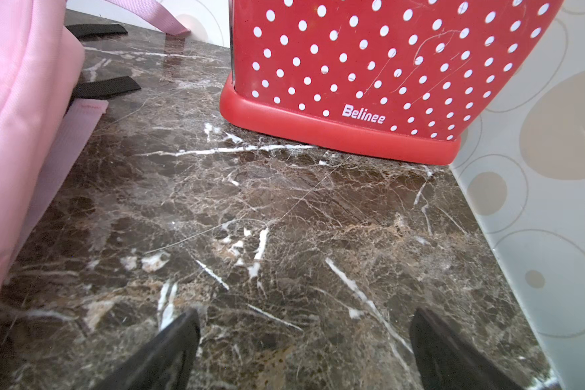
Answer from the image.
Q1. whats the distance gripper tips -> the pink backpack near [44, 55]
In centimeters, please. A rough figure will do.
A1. 21 cm

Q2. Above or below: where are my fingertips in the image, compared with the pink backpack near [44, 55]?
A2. below

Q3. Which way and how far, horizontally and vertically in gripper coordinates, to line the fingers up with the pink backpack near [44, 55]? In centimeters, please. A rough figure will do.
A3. 16 cm left, then 10 cm up

